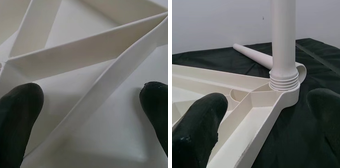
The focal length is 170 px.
**For this image, is pixel 26,136 less than 10 cm away from the camera? Reply YES or NO.**
YES

**So how far away from us is pixel 99,54 in this picture? A rough figure will do. Tell me briefly.**
Along the camera's viewing axis, pixel 99,54 is 11 cm out.

**From the camera's viewpoint, is pixel 9,102 closer in than pixel 161,28? Reply YES or NO.**
YES

**distance from pixel 9,102 to pixel 110,161? A rough figure will do. Tell me briefly.**
The Euclidean distance from pixel 9,102 to pixel 110,161 measures 7 cm.

**Would pixel 141,142 be more than 13 cm from the camera in this shot? Reply YES or NO.**
NO

**Please report the distance between the lens and pixel 110,161. A rough figure will do. Tell me briefly.**
The photo places pixel 110,161 at a depth of 10 cm.

**what depth is pixel 136,69 at
A rough figure will do. Tell me briefly.**
Pixel 136,69 appears at a camera distance of 11 cm.

**Calculate the distance from pixel 161,28 to pixel 136,69. A rough figure will do. Tell me briefly.**
Pixel 161,28 and pixel 136,69 are 3 cm apart.

